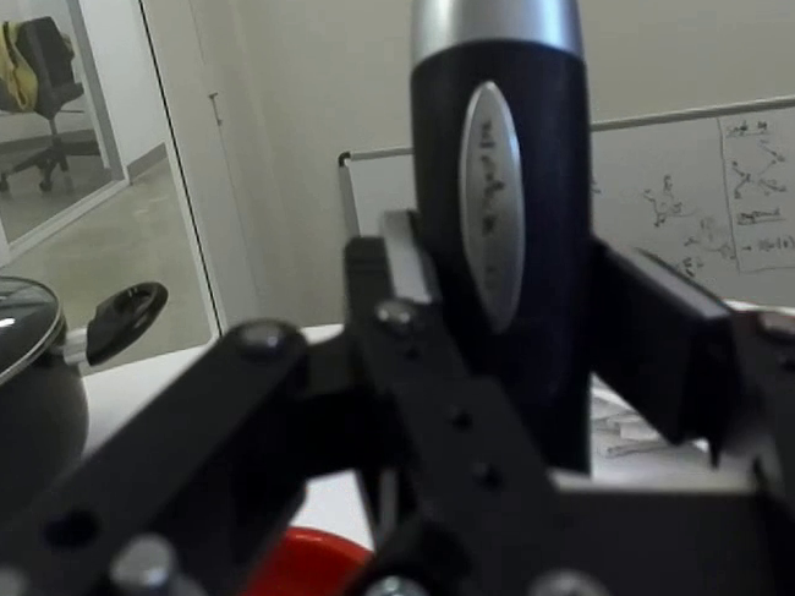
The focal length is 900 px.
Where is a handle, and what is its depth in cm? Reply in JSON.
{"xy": [502, 148], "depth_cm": 14.2}
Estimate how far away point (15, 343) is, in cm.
58.9
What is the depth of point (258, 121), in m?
2.059
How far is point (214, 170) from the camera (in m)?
1.966
